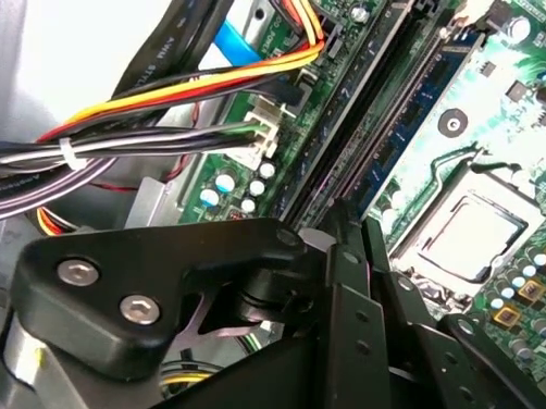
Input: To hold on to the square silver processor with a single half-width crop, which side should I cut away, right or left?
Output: left
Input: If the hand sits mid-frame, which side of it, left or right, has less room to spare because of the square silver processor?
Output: right
